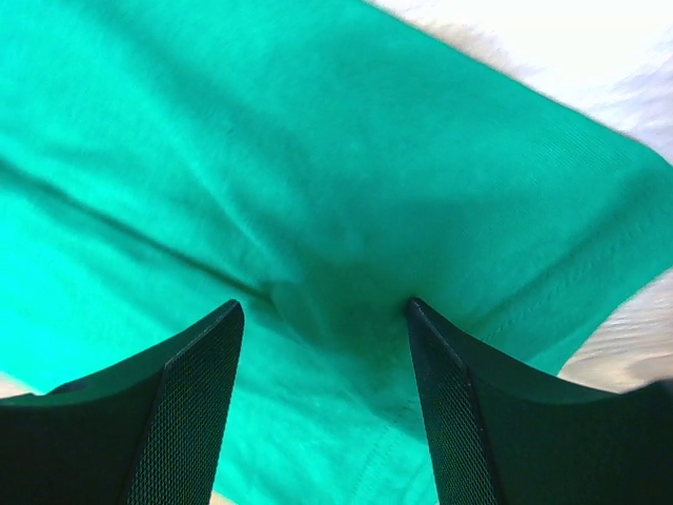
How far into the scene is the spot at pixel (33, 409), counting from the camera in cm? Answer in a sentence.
It's about 5.0 cm away.
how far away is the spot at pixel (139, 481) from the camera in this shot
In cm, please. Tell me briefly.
Around 7.5 cm.
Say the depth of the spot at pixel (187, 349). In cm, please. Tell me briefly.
About 9.9 cm.
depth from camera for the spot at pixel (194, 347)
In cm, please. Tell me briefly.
Roughly 10.2 cm from the viewpoint.
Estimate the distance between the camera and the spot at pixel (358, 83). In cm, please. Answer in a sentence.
That's 12.2 cm.
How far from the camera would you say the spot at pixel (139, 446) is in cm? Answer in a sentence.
Its depth is about 7.5 cm.
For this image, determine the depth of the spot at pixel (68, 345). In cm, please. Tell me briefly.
20.0 cm, roughly.
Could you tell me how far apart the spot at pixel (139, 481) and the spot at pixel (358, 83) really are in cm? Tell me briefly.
Roughly 11.2 cm.
